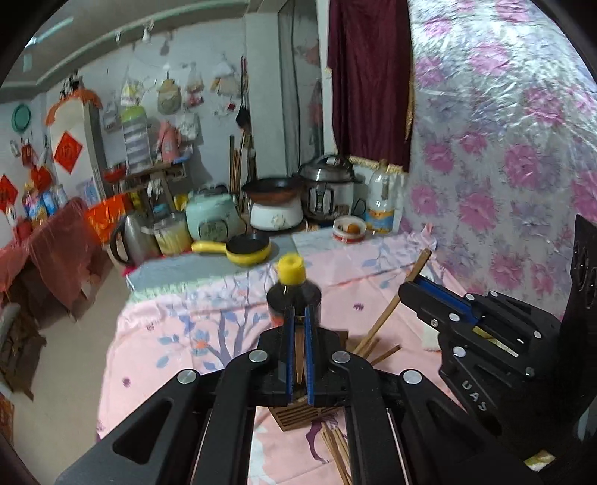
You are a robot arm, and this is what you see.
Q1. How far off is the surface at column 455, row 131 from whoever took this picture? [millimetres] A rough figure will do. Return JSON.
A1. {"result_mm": 446}

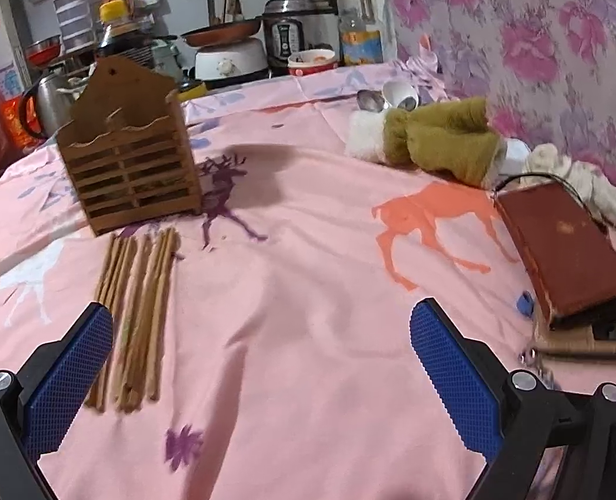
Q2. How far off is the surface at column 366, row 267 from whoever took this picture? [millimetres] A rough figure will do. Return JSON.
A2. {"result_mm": 303}

